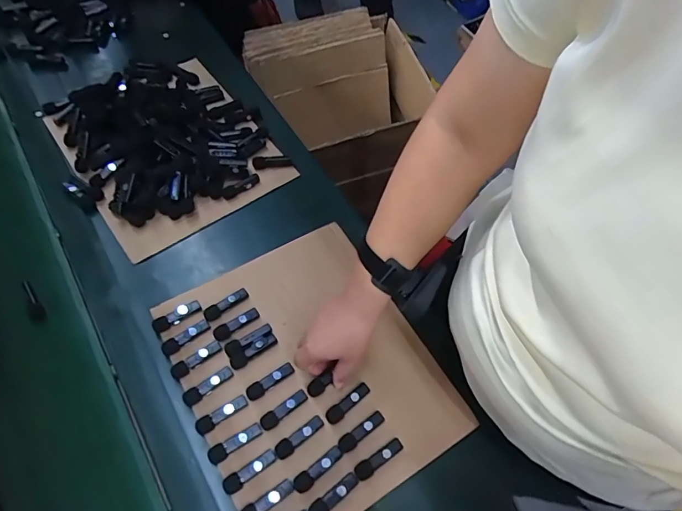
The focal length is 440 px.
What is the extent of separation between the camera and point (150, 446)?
528mm

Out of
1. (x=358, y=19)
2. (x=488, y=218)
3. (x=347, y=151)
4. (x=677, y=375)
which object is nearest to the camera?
(x=677, y=375)

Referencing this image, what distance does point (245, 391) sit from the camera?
1.804ft

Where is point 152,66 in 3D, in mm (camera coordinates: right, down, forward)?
(-341, -341, 796)

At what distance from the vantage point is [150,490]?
1.663ft

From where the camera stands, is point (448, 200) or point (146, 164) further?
point (146, 164)

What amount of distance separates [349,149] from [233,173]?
0.959 ft

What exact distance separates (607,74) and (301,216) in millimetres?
519

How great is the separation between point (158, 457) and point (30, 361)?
0.20 m

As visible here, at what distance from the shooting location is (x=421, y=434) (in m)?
0.55

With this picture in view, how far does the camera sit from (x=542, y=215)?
0.851 ft

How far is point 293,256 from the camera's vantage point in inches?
25.99

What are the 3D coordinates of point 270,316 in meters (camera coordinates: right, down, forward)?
(-0.097, 0.083, 0.605)

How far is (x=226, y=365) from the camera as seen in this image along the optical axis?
562 mm

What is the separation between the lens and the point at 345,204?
0.71 metres

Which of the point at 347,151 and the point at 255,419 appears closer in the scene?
the point at 255,419

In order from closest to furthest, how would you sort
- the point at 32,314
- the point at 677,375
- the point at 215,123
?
the point at 677,375 < the point at 32,314 < the point at 215,123

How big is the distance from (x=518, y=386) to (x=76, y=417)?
0.48 metres

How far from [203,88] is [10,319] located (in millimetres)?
485

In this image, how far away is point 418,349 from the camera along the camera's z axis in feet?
1.97

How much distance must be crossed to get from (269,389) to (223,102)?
0.52 m

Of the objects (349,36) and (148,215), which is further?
(349,36)

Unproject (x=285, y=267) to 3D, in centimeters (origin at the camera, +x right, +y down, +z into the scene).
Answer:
(-8.1, 1.8, 64.9)
